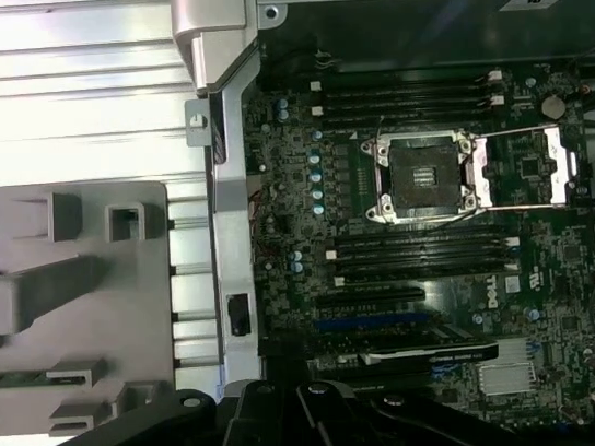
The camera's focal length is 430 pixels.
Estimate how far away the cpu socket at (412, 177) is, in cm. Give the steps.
True size ≈ 8.0 cm
Edges: (375, 180), (470, 173)
Apparent size = √((470 − 375)² + (180 − 173)²) = 95 px
Distance from the camera = focal length × true size ÷ apparent size = 430 × 8.0 ÷ 95 = 36.2 cm
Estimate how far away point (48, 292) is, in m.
0.273
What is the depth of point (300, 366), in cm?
14.1
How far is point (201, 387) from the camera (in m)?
0.368
